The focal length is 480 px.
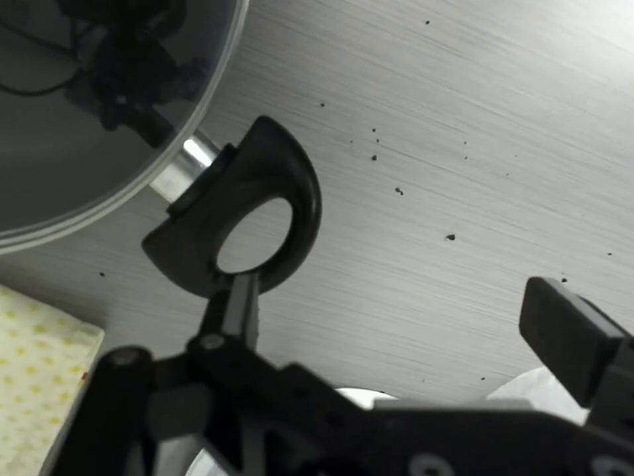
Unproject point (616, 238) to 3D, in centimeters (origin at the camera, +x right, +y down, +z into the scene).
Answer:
(21.8, 0.1, 36.3)

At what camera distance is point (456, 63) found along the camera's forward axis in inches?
11.87

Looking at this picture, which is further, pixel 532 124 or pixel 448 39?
pixel 532 124

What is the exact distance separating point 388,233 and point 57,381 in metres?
0.243

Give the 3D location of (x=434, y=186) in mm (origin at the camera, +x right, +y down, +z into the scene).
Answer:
(78, -34, 327)

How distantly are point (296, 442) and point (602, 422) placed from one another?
2.09 inches

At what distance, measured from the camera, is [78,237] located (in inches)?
11.92

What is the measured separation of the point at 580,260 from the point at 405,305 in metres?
0.133

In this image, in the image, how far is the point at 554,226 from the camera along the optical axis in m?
0.352

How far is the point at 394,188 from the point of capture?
32.3cm

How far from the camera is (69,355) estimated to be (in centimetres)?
30.6

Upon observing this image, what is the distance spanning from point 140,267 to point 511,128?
260 mm

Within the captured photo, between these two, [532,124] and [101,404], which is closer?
[101,404]

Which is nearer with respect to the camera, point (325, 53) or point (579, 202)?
point (325, 53)

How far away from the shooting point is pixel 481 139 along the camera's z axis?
1.052 ft

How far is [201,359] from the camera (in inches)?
4.37

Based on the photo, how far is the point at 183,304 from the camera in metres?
0.330

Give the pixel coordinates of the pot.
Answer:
(39,178)
